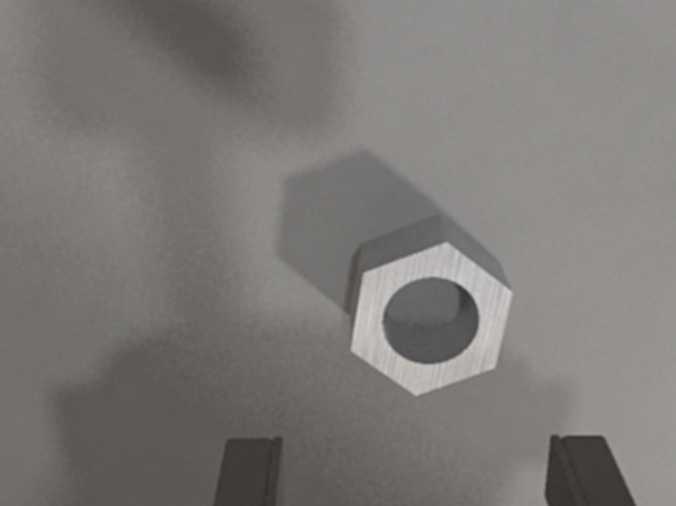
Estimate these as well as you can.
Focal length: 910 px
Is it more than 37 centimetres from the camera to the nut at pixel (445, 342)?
nope
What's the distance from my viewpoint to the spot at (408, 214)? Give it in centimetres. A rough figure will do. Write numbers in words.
sixteen centimetres
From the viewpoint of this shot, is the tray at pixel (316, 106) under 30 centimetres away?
yep
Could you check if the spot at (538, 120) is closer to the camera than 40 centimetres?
yep
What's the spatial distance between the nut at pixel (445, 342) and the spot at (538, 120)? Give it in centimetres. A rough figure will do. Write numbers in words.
four centimetres
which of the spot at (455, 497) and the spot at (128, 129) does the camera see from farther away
the spot at (455, 497)
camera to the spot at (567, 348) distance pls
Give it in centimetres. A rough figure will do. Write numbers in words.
seventeen centimetres
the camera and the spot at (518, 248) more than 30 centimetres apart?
nope
